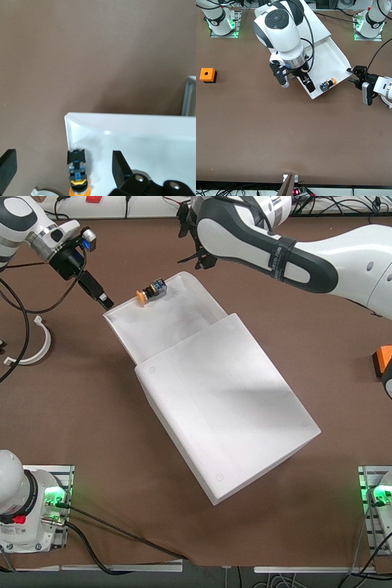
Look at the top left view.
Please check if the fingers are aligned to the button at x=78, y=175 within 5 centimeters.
no

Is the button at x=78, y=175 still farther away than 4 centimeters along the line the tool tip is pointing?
yes

